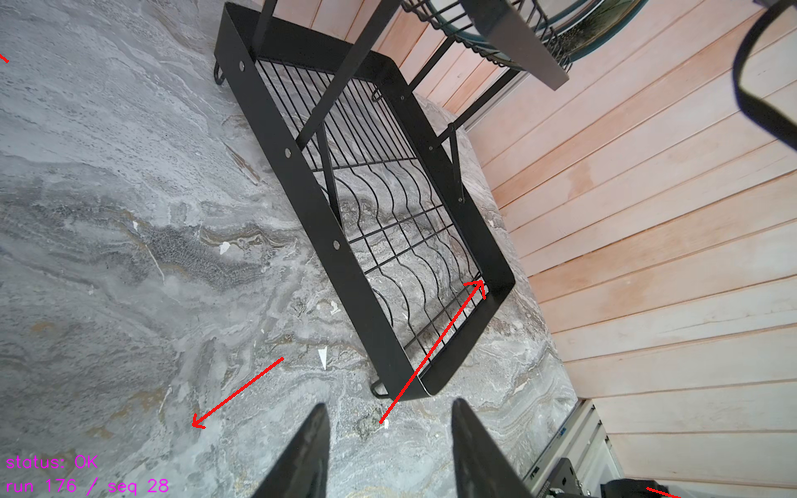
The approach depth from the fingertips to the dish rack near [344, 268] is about 16.7 cm.
